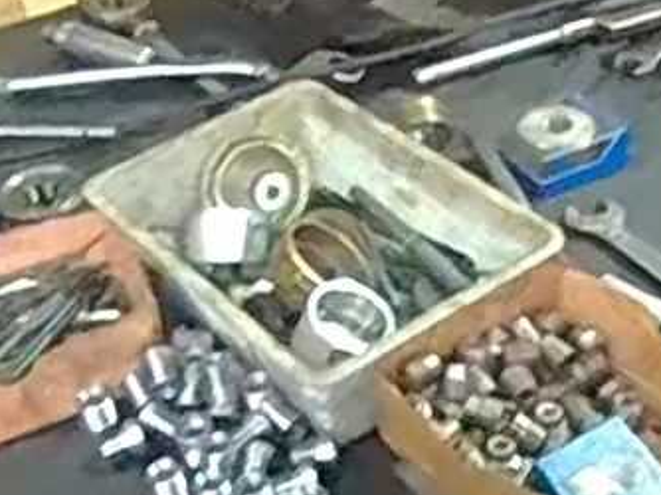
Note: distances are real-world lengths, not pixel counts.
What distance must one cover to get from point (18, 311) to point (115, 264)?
6.9 cm

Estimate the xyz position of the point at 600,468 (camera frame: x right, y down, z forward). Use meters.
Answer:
(0.128, 0.104, 0.595)

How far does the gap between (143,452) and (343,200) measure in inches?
9.08

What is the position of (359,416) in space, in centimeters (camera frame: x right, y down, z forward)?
(1.5, 8.8, 65.5)

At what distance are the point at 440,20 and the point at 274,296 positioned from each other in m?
0.43

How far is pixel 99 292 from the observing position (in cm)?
77.2

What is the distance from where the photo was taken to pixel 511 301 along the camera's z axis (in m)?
0.69

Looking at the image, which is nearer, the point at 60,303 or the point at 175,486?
the point at 175,486

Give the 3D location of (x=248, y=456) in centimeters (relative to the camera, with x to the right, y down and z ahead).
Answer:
(-4.2, 10.7, 64.5)

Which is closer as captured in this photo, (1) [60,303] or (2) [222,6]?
(1) [60,303]

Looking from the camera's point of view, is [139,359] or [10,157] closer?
[139,359]

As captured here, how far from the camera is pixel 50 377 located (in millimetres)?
680

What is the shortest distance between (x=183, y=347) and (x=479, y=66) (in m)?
0.36

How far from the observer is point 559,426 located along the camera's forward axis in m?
0.64

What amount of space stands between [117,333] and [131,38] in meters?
0.40

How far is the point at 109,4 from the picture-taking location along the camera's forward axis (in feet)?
3.54

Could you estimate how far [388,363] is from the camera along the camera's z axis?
0.65m

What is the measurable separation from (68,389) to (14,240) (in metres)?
0.14

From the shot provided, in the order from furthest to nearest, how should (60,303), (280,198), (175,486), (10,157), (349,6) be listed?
(349,6), (10,157), (280,198), (60,303), (175,486)

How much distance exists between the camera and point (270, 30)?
3.653 ft

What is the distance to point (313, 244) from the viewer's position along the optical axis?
0.74 m

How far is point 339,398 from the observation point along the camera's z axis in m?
0.65

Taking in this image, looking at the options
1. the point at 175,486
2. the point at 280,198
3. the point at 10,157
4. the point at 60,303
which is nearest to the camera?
the point at 175,486
